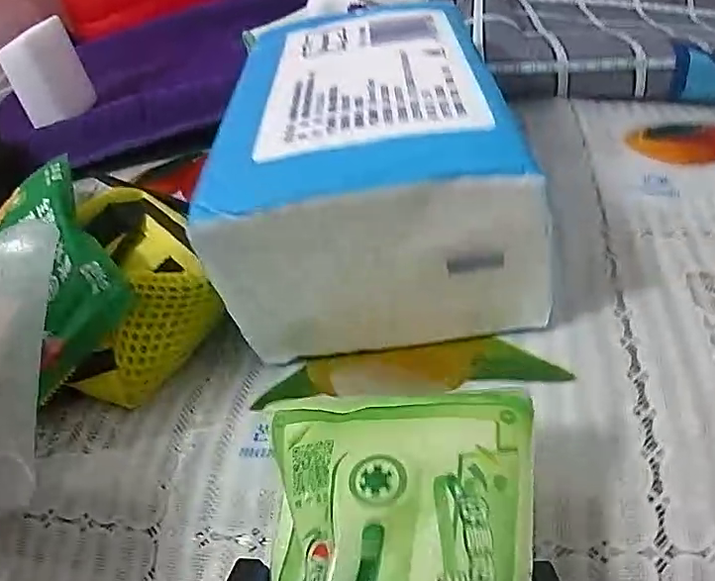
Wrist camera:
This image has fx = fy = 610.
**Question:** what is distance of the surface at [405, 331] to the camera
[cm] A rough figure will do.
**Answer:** about 17 cm

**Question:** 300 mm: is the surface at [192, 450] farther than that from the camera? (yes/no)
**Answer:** no

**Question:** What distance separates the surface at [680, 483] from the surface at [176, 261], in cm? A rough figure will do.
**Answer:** about 17 cm

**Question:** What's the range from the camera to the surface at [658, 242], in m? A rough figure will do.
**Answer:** about 0.19 m

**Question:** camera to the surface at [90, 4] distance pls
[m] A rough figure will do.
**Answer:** about 0.48 m

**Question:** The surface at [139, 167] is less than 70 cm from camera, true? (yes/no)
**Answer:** yes

